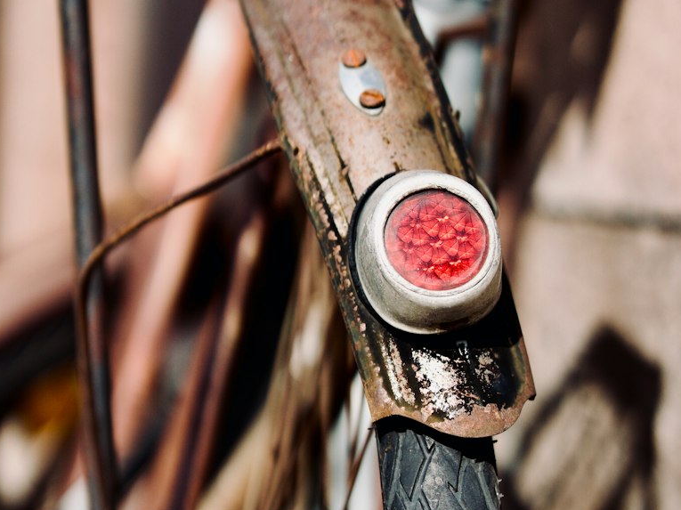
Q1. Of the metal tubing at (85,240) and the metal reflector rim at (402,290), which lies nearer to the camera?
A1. The metal reflector rim

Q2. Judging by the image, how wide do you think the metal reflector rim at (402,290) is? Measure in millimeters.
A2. 38 millimeters

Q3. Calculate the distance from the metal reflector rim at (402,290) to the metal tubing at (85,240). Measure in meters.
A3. 0.153 meters

